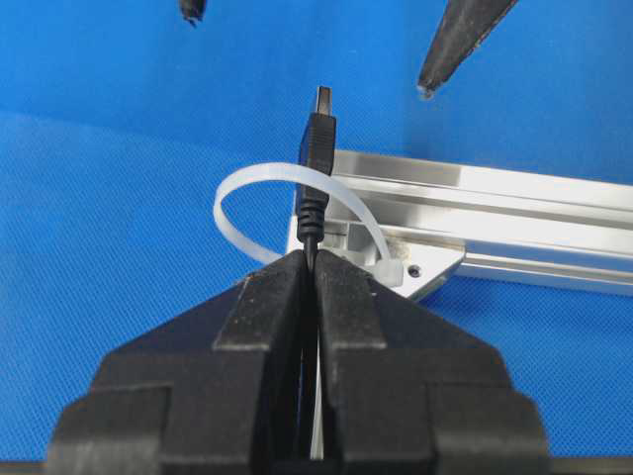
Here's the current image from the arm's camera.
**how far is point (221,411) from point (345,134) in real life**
19.8 cm

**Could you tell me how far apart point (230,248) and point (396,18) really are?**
13.8 cm

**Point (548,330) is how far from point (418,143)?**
8.8 cm

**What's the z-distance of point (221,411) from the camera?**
7.3 cm

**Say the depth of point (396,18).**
29.1 cm

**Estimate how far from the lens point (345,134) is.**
25.8 cm

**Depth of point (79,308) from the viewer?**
21.6 cm

